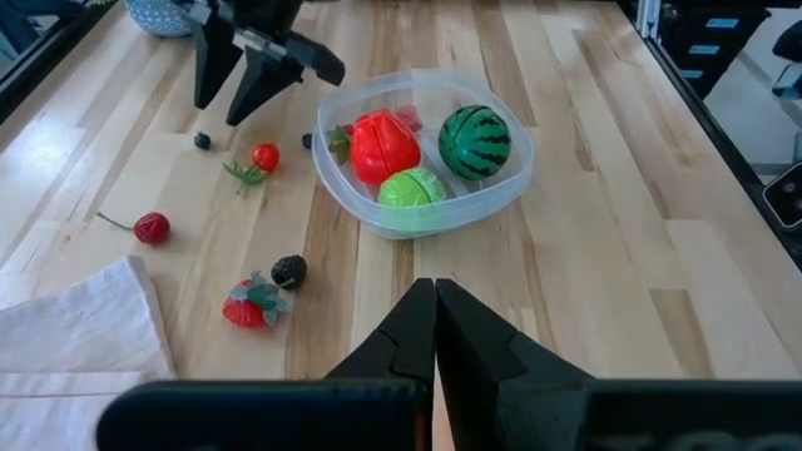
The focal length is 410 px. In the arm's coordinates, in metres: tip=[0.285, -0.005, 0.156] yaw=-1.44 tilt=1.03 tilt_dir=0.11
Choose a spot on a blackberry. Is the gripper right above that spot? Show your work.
Blackberry: at (288, 269)
Where the gripper would land: (413, 441)
Error right in the image ≈ -0.091 m
Error up in the image ≈ 0.108 m
Image right, in the arm's axes = (cos(yaw), sin(yaw)) = (cos(-1.44), sin(-1.44)) = (0.130, -0.991)
Image up, in the arm's axes = (-sin(yaw), cos(yaw)) = (0.991, 0.130)
Move = error right · image right + error up · image up = -0.091 · (0.130, -0.991) + 0.108 · (0.991, 0.130) = (0.095, 0.104) m
Target = tip + move = (0.285, -0.005) + (0.095, 0.104) = (0.380, 0.099) m
Distance to move = √(0.095² + 0.104²) = 0.141 m
Lined up (within 0.02 m)? 0.141 ≥ 0.02, so no
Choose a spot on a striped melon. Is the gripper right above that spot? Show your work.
Striped melon: at (475, 140)
Where the gripper would land: (413, 441)
Error right in the image ≈ 0.048 m
Error up in the image ≈ 0.201 m
Image right, in the arm's axes = (cos(yaw), sin(yaw)) = (cos(-1.44), sin(-1.44)) = (0.130, -0.991)
Image up, in the arm's axes = (-sin(yaw), cos(yaw)) = (0.991, 0.130)
Move = error right · image right + error up · image up = 0.048 · (0.130, -0.991) + 0.201 · (0.991, 0.130) = (0.205, -0.021) m
Target = tip + move = (0.285, -0.005) + (0.205, -0.021) = (0.490, -0.026) m
Distance to move = √(0.205² + (-0.021)²) = 0.206 m
Lined up (within 0.02 m)? 0.206 ≥ 0.02, so no
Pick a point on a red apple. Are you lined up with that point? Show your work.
Red apple: at (382, 144)
Where the gripper would land: (413, 441)
Error right in the image ≈ -0.025 m
Error up in the image ≈ 0.205 m
Image right, in the arm's axes = (cos(yaw), sin(yaw)) = (cos(-1.44), sin(-1.44)) = (0.130, -0.991)
Image up, in the arm's axes = (-sin(yaw), cos(yaw)) = (0.991, 0.130)
Move = error right · image right + error up · image up = -0.025 · (0.130, -0.991) + 0.205 · (0.991, 0.130) = (0.200, 0.051) m
Target = tip + move = (0.285, -0.005) + (0.200, 0.051) = (0.485, 0.046) m
Distance to move = √(0.200² + 0.051²) = 0.206 m
Lined up (within 0.02 m)? 0.206 ≥ 0.02, so no
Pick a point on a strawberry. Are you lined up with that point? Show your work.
Strawberry: at (248, 307)
Where the gripper would land: (413, 441)
Error right in the image ≈ -0.112 m
Error up in the image ≈ 0.077 m
Image right, in the arm's axes = (cos(yaw), sin(yaw)) = (cos(-1.44), sin(-1.44)) = (0.130, -0.991)
Image up, in the arm's axes = (-sin(yaw), cos(yaw)) = (0.991, 0.130)
Move = error right · image right + error up · image up = -0.112 · (0.130, -0.991) + 0.077 · (0.991, 0.130) = (0.062, 0.121) m
Target = tip + move = (0.285, -0.005) + (0.062, 0.121) = (0.347, 0.116) m
Distance to move = √(0.062² + 0.121²) = 0.136 m
Lined up (within 0.02 m)? 0.136 ≥ 0.02, so no
